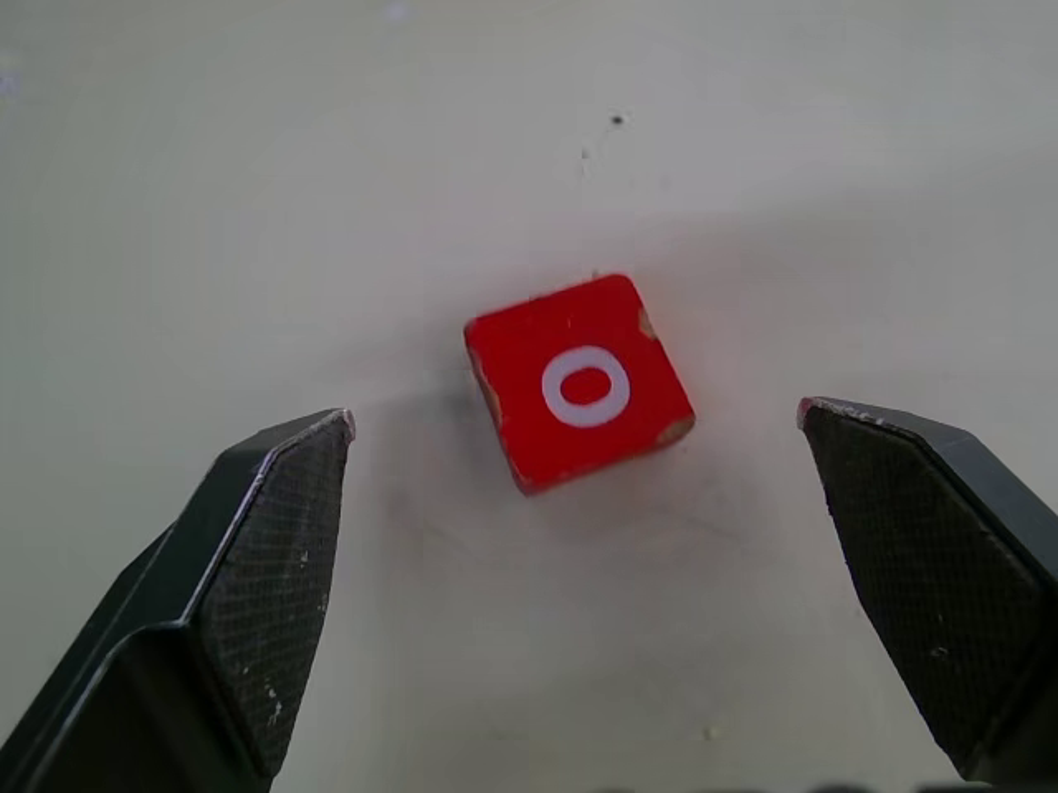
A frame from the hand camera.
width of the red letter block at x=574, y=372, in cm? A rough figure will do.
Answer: 3cm
